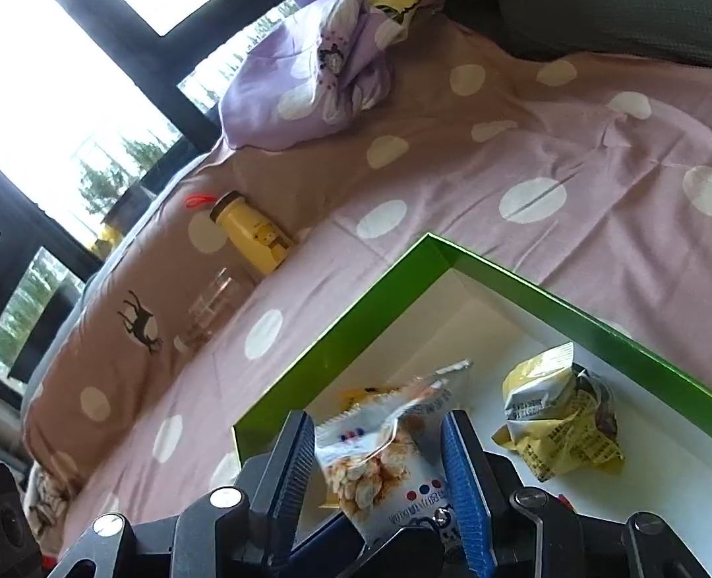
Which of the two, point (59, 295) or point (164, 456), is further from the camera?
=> Point (59, 295) is deeper.
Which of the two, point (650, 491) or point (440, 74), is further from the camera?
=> Point (440, 74) is deeper.
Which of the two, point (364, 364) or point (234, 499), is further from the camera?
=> Point (364, 364) is deeper.
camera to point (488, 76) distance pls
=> 56.5 centimeters from the camera.
